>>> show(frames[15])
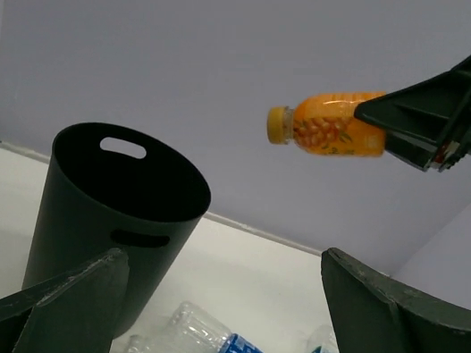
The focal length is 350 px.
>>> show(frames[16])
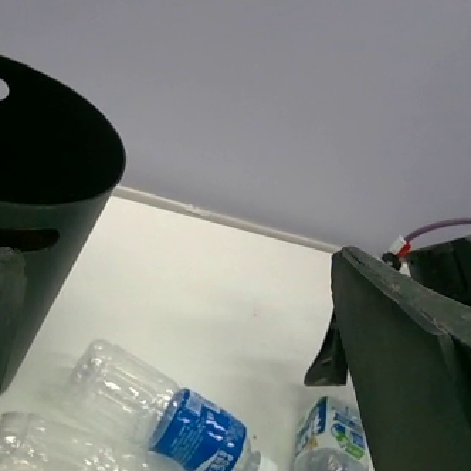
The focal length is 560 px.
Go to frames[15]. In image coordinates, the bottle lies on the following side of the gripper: right.
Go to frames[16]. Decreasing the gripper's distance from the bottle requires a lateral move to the left.
